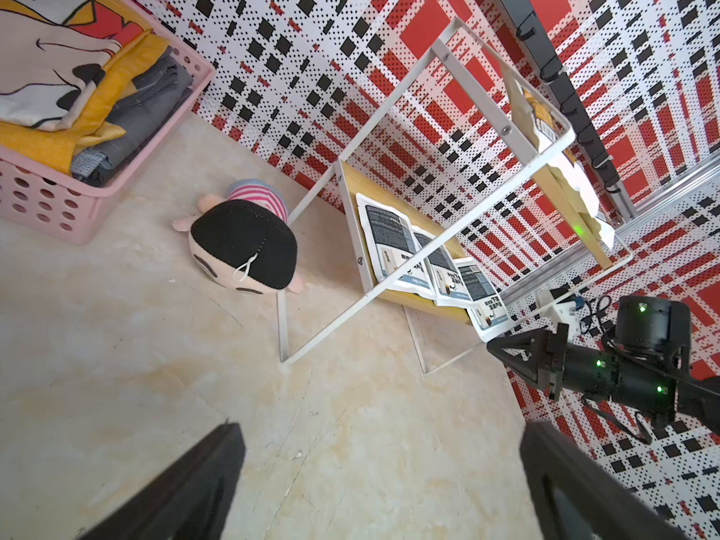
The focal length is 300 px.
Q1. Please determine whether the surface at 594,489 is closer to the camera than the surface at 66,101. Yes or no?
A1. yes

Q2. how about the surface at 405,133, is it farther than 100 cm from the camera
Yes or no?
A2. no

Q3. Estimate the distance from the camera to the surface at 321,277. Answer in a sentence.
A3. The surface at 321,277 appears at a camera distance of 50.8 cm.

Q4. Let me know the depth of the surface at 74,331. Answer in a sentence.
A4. Relative to the camera, the surface at 74,331 sits at a depth of 26.7 cm.

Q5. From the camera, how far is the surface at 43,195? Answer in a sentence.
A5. Relative to the camera, the surface at 43,195 sits at a depth of 26.0 cm.

